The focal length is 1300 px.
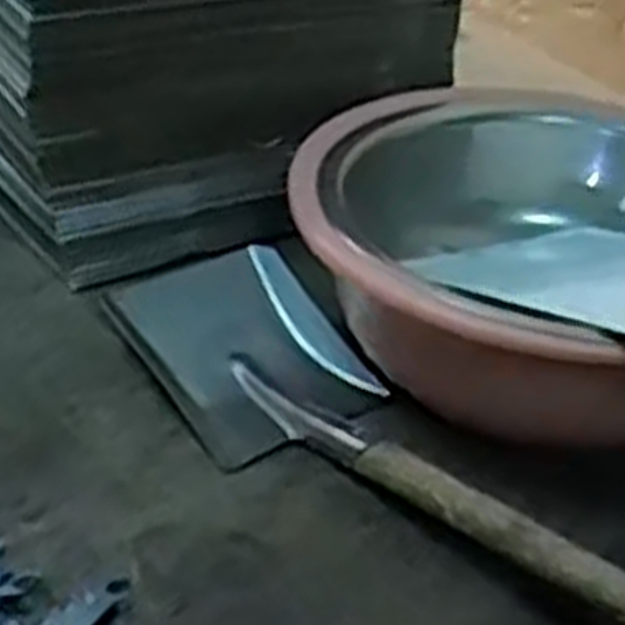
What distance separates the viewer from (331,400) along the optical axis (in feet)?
2.951

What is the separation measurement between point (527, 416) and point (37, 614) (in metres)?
0.334

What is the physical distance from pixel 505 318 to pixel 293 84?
0.407m

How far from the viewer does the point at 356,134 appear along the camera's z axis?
3.145 feet

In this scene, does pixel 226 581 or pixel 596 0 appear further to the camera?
pixel 596 0

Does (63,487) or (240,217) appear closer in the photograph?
(63,487)

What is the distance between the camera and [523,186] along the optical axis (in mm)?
1039

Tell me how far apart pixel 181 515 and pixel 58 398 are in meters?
0.143

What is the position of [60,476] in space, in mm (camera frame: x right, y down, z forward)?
(-154, 100, 812)

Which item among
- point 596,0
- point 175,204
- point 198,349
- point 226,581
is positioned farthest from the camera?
point 596,0

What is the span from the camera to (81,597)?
726mm

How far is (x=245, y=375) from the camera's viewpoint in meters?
0.896

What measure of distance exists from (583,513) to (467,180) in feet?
0.935

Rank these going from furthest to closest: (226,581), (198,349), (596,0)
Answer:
1. (596,0)
2. (198,349)
3. (226,581)

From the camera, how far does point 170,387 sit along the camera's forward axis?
865mm

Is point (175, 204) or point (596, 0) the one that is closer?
point (175, 204)

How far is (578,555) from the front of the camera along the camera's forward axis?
2.234 ft

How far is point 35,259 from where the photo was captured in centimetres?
101.9

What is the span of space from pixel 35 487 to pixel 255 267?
0.811 ft

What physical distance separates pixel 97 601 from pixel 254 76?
1.677 feet

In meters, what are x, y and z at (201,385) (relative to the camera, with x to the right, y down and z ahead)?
(-0.074, 0.049, 0.881)

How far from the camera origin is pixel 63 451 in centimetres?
83.1

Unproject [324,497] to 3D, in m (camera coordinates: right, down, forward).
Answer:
(0.008, 0.115, 0.815)
